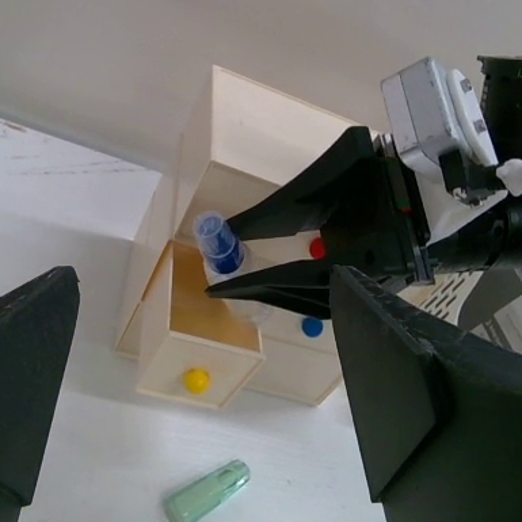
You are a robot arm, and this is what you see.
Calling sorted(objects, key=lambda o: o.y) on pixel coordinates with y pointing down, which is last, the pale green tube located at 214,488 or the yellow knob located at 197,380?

the pale green tube

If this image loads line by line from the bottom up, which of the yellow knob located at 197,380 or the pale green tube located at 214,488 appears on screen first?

the pale green tube

